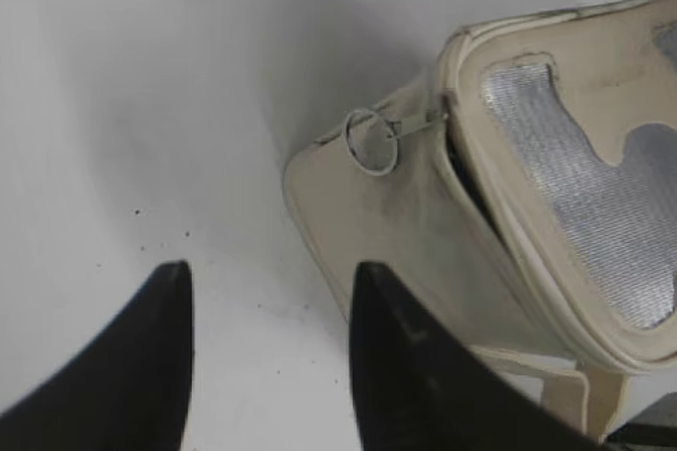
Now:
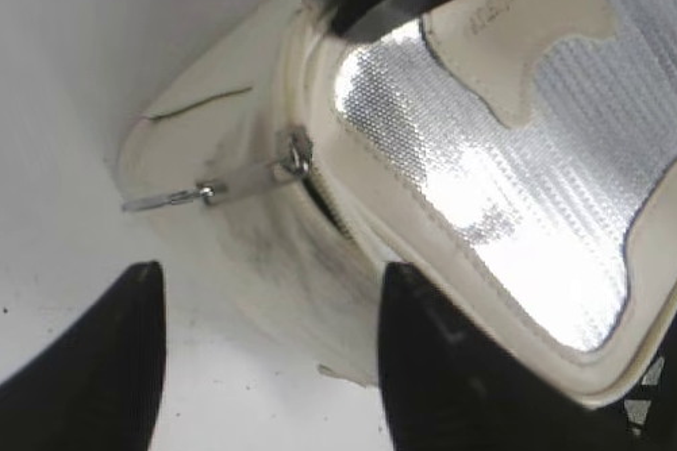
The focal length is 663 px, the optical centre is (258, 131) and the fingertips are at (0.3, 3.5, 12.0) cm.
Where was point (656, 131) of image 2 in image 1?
out of view
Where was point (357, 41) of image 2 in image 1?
[502, 61]
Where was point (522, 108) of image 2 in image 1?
[613, 154]
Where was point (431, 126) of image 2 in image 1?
[543, 136]
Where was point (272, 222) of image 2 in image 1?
[410, 164]
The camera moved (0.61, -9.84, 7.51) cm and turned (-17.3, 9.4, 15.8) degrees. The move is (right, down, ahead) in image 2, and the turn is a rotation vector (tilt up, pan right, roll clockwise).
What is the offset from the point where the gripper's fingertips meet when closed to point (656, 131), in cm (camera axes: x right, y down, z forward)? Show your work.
Match in image 1: out of view, so can't triangulate
Depth by eye ≈ 22.2 cm
Right of the camera = (x − centre x) × depth / focal length = (656 − 258) × 22.2 / 663 = 13.3 cm
Down from the camera = (y − centre y) × depth / focal length = (131 − 131) × 22.2 / 663 = 0.0 cm
Offset = (right, down, depth) − fingertips = (13.3, 0.0, 22.2) − (0.3, 3.5, 12.0) = (13.0, -3.5, 10.2) cm
Would closing now pinch that exact spot? no
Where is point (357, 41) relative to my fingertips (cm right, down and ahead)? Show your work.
Match in image 1: (502, 61)
Lens distortion: small
Corrected for the turn = (502, 61) rotated by (17.3, -9.4, -15.8) degrees = (344, -199)
Shift in y = -199 − 41 = -240 px
Pixels from centre = -199 − 131 = -330 px
Depth = (focal length × move down − pixels from centre × move ahead) / shift = (663 × (-9.84) − (-330) × 7.51) / (-240) = (-6523.92 − (-2478.3)) / (-240) = -4045.62 / (-240) = 16.9 cm
Right of the camera = (x − centre x) × depth / focal length = (357 − 258) × 16.9 / 663 = 2.5 cm
Down from the camera = (y − centre y) × depth / focal length = (41 − 131) × 16.9 / 663 = -2.3 cm
Offset = (right, down, depth) − fingertips = (2.5, -2.3, 16.9) − (0.3, 3.5, 12.0) = (2.2, -5.8, 4.9) cm
Would closing now pinch that exact spot? no
